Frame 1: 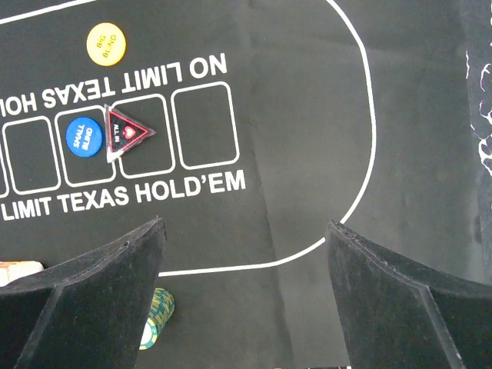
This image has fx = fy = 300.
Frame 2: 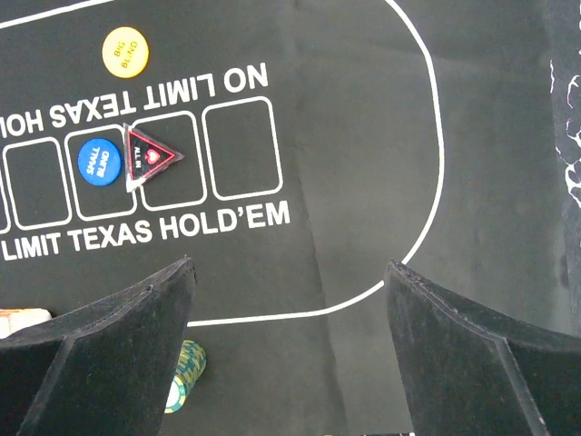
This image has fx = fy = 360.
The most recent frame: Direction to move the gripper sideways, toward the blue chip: left.
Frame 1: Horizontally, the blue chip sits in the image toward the left.
